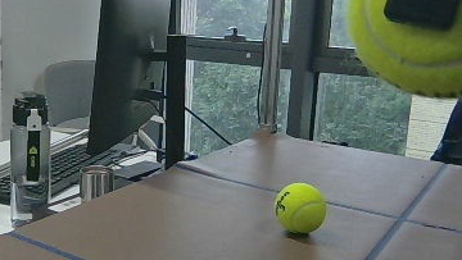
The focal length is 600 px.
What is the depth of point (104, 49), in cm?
101.2
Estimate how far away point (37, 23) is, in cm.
250.0
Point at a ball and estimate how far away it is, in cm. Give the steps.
Position in the image: (300, 206)
Opposite edges: (275, 208), (326, 208)
Apparent size = 326 − 275 = 51 px
True size ≈ 6.6 cm
Depth = focal length × true size ÷ apparent size = 600 × 6.6 ÷ 51 = 77.6 cm
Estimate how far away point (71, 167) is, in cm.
137.1
